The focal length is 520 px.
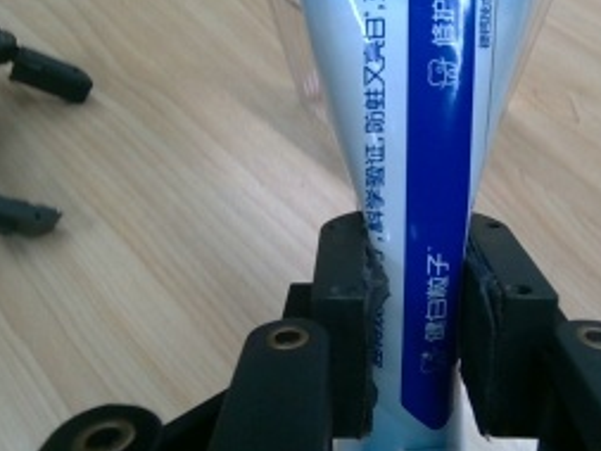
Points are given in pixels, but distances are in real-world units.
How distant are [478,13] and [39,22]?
0.385m

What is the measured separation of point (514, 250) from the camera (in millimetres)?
84

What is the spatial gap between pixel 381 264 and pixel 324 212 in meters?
0.193

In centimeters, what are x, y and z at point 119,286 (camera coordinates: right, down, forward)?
(-9.1, 3.1, 27.9)

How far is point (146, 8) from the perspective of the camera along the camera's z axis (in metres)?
0.370

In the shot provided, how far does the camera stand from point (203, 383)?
249 millimetres

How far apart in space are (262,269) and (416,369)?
187mm

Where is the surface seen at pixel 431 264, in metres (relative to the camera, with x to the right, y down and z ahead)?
(0.022, 0.006, 0.083)

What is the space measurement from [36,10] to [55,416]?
0.926ft

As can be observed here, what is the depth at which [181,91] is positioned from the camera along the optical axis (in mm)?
331

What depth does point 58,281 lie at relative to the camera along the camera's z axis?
0.938 ft

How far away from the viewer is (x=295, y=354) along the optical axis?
2.67 inches

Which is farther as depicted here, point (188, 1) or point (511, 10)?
point (188, 1)

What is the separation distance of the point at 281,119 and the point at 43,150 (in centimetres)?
14.3

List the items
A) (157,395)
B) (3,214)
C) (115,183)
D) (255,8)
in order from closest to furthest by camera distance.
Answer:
1. (157,395)
2. (3,214)
3. (115,183)
4. (255,8)

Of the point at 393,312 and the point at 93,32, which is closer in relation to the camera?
the point at 393,312

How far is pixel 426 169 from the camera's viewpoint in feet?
0.258

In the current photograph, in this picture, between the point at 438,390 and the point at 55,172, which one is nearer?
the point at 438,390

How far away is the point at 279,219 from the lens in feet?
0.920

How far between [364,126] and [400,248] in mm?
20

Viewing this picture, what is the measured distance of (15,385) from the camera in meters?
0.264

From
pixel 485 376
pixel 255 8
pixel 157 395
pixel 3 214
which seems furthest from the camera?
pixel 255 8

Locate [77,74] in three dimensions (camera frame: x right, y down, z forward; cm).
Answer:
(-12.9, -8.8, 31.9)
